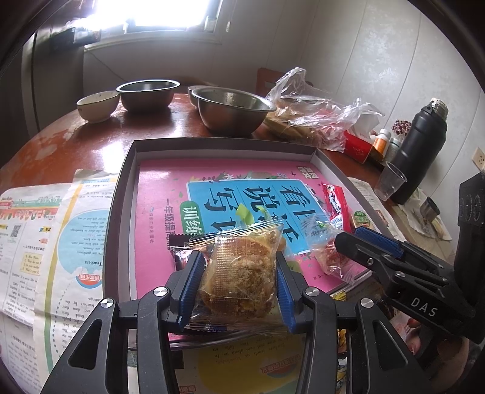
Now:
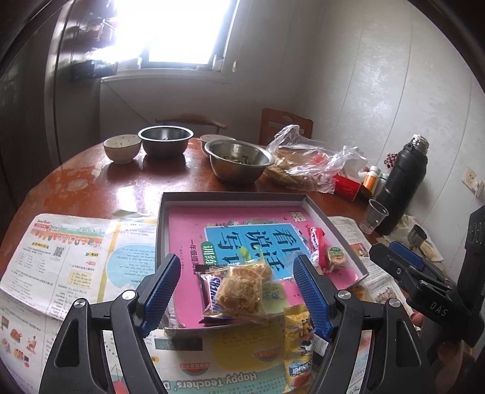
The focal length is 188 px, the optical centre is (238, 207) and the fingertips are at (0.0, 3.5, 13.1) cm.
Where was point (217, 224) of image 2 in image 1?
[204, 178]
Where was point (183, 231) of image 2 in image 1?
[157, 188]
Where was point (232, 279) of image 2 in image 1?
[223, 262]
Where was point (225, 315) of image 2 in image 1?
[215, 325]
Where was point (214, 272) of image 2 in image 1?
[196, 247]
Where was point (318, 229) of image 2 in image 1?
[337, 188]
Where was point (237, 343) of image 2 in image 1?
[236, 355]
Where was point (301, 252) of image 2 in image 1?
[317, 216]
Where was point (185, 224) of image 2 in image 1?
[160, 179]
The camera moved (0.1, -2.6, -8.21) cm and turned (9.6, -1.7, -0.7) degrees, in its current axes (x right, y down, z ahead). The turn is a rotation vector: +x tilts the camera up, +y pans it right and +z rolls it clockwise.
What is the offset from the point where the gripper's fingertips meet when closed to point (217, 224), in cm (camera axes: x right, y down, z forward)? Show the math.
In image 1: (204, 178)
Lens distortion: small
Corrected for the turn = (204, 178) rotated by (-9.6, 1.7, 0.7) degrees = (210, 209)
Shift in y = 209 − 224 = -15 px
Pixels from centre = 209 − 207 = 2 px
Depth = (focal length × move down − pixels from centre × move ahead) / shift = (188 × (-2.6) − 2 × (-8.21)) / (-15) = (-488.8 − (-16.42)) / (-15) = -472.38 / (-15) = 31.5 cm
Right of the camera = (x − centre x) × depth / focal length = (217 − 238) × 31.5 / 188 = -3.5 cm
Down from the camera = (y − centre y) × depth / focal length = (224 − 207) × 31.5 / 188 = 2.8 cm
From the fingertips = (right, down, depth) − fingertips = (-3.5, 2.8, 31.5) − (0.0, 3.5, 13.1) = (-3.5, -0.7, 18.4) cm
Between the fingers? no
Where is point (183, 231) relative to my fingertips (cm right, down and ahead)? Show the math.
In image 1: (157, 188)
Lens distortion: too large to triangulate
Depth by eye ≈ 27.6 cm
Right of the camera ≈ -8.4 cm
Down from the camera ≈ 3.7 cm
From the fingertips = (right, down, depth) − fingertips = (-8.4, 3.7, 27.6) − (0.0, 3.5, 13.1) = (-8.4, 0.2, 14.5) cm
Between the fingers? no
